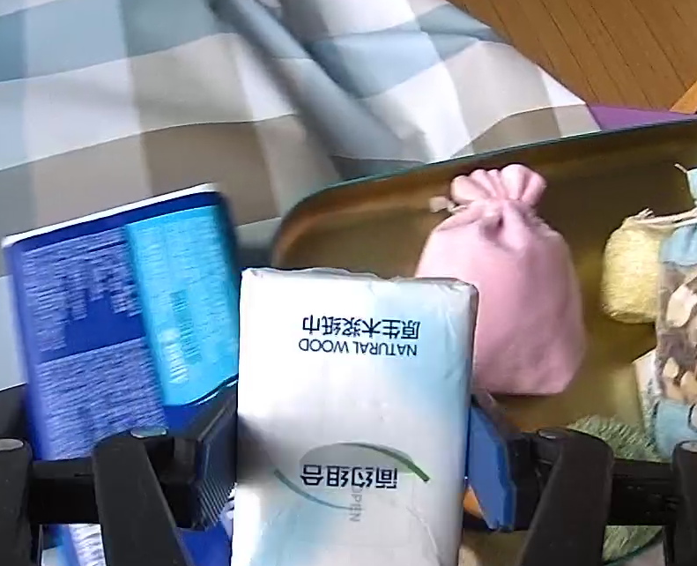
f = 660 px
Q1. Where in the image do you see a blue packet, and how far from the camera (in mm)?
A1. <128, 319>, 235 mm

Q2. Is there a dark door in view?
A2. Nope.

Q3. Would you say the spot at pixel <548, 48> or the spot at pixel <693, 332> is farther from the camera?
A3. The more distant is the spot at pixel <548, 48>.

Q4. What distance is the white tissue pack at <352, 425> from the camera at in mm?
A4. That's 131 mm.

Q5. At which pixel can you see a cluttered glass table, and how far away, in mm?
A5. I can't answer that: there isn't a cluttered glass table in the photo.

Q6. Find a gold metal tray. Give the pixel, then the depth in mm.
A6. <352, 204>, 310 mm

